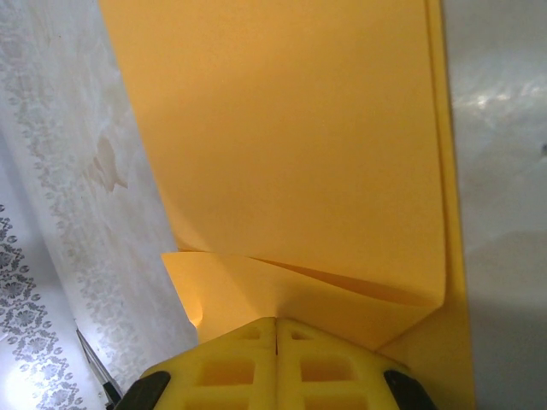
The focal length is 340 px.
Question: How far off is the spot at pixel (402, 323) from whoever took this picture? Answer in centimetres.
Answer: Around 6.3 centimetres.

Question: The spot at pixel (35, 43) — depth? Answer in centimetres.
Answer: About 20.1 centimetres from the camera.

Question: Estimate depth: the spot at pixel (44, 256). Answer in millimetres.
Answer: About 631 millimetres.

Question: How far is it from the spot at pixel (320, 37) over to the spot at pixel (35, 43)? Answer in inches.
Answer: Straight line: 8.7 inches.

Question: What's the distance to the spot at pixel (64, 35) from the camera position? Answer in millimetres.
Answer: 157 millimetres, roughly.

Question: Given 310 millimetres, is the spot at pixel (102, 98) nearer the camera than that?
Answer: Yes

